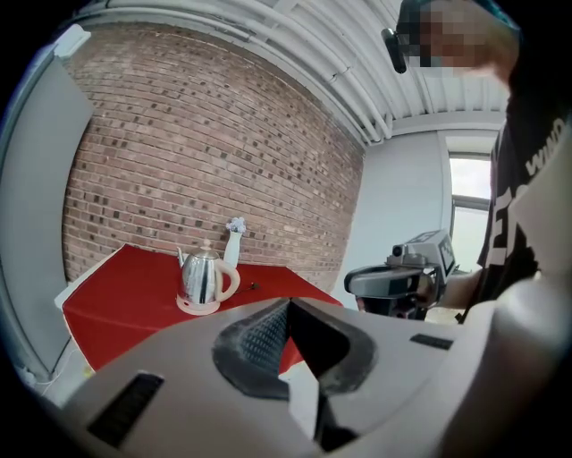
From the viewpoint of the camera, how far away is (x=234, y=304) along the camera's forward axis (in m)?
0.483

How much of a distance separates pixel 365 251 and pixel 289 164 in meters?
1.405

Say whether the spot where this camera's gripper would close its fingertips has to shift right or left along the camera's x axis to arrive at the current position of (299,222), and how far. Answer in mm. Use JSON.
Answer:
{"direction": "right", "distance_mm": 113}

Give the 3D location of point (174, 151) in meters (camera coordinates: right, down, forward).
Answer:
(-0.690, -0.477, 0.617)

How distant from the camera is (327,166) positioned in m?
1.350

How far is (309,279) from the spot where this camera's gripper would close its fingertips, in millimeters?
1461

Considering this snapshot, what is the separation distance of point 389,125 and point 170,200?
7.961 feet

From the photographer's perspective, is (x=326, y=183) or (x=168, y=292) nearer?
(x=168, y=292)

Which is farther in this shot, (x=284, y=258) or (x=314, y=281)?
(x=314, y=281)

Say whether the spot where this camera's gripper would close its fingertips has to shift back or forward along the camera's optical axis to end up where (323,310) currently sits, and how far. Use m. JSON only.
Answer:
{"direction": "back", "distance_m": 0.026}

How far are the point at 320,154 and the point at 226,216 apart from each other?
110.4 centimetres

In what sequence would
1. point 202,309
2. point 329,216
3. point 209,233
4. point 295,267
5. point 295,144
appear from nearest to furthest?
point 202,309, point 209,233, point 295,144, point 295,267, point 329,216

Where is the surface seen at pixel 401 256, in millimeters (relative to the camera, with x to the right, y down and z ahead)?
(190, 45, 180)

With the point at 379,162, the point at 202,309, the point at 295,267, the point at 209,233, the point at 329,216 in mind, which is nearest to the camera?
the point at 202,309

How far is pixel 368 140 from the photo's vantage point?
1.544 meters

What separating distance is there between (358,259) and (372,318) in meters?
1.841

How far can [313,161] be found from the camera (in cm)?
122.9

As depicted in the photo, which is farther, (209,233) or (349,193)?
(349,193)

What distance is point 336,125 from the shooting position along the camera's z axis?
4.496 ft

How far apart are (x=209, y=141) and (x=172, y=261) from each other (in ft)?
2.564

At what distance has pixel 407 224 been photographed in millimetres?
1253

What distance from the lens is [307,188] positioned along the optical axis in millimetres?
1236

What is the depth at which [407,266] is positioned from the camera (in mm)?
160

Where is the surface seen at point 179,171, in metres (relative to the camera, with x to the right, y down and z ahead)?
(-0.660, -0.354, 0.659)

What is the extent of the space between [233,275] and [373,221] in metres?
1.770

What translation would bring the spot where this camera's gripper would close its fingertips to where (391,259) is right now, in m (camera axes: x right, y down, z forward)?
(0.175, 0.001, 0.087)

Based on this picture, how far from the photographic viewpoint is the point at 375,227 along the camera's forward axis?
1.544 metres
